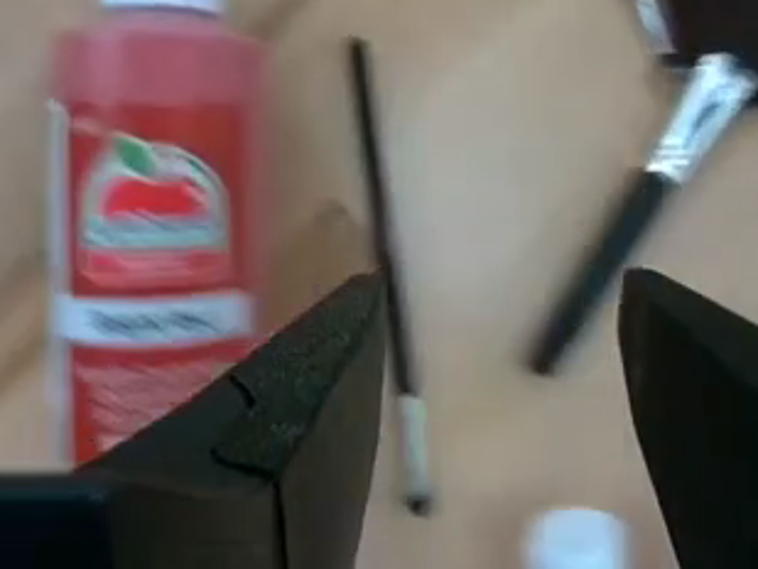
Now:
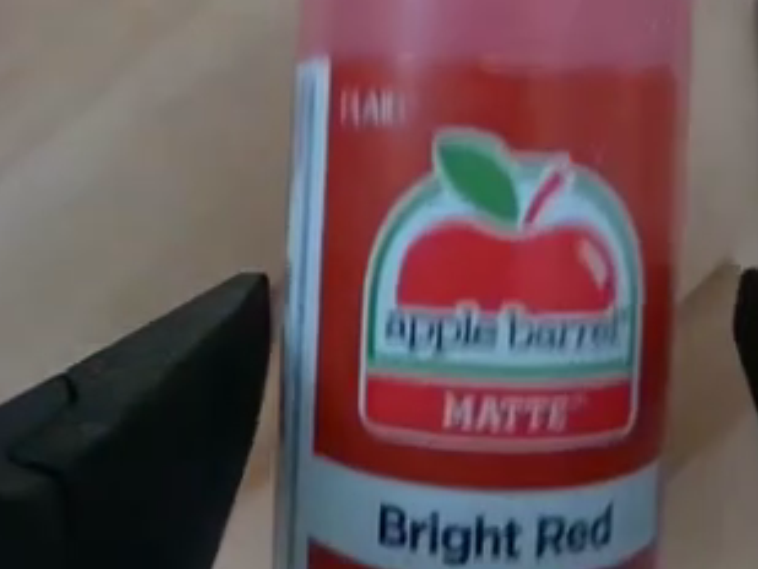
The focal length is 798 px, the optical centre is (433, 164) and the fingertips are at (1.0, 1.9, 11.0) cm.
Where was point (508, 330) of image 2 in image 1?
[151, 227]
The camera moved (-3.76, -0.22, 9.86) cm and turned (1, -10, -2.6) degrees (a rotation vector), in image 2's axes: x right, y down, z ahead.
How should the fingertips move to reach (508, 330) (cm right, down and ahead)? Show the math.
Match in image 1: (151, 227)
Lens distortion: small
With the camera's turn undone = (151, 227) rotated by (-1, 10, 2.6) degrees = (297, 229)
Parallax in x = 297 - 508 = -211 px
Pixels from centre = 297 - 433 = -136 px
Depth = (focal length * move right - pixels from centre * move ahead) / parallax = (798 * (-3.76) - (-136) * 9.86) / (-211) = (-3000.48 - (-1340.96)) / (-211) = -1659.52 / (-211) = 7.9 cm
Right of the camera = (x - centre x) * depth / focal length = (508 - 433) * 7.9 / 798 = 0.7 cm
Down from the camera = (y - centre y) * depth / focal length = (330 - 164) * 7.9 / 798 = 1.6 cm
Offset = (right, down, depth) - fingertips = (0.7, 1.6, 7.9) - (1.0, 1.9, 11.0) = (-0.3, -0.3, -3.1) cm
Between the fingers? maybe
